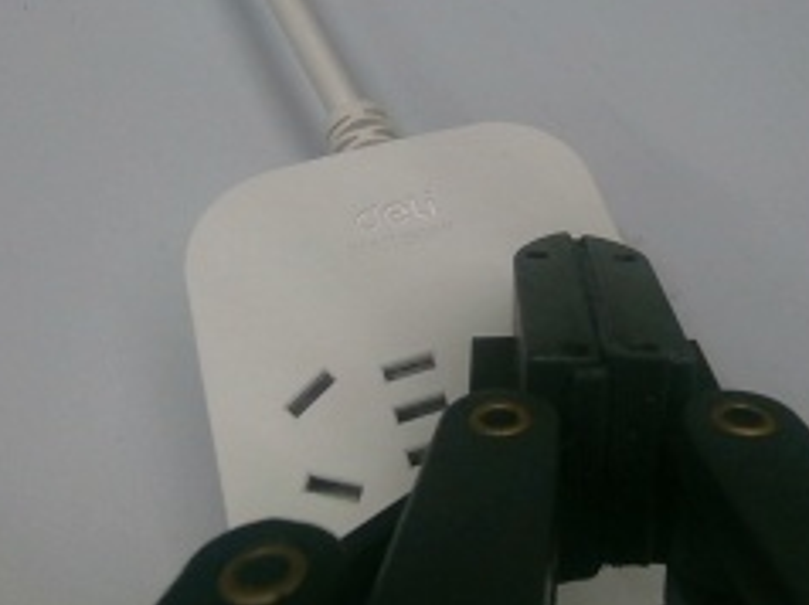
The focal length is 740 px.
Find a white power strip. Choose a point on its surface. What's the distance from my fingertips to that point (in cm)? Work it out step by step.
Where the fingertips would meet: at (549, 311), depth ≈ 11.2 cm
White power strip: at (351, 290), depth ≈ 10.9 cm
Ahead = object depth - fingertip depth = 10.9 - 11.2 = -0.3 cm
Right of the fingertips ≈ -2.9 cm
Down from the fingertips ≈ -0.3 cm
Straight-line distance = sqrt(ahead^2 + right^2 + down^2) = sqrt((-0.3)^2 + (-2.9)^2 + (-0.3)^2) = 2.9 cm
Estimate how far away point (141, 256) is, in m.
0.14
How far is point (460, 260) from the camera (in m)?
0.11
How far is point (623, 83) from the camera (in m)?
0.17
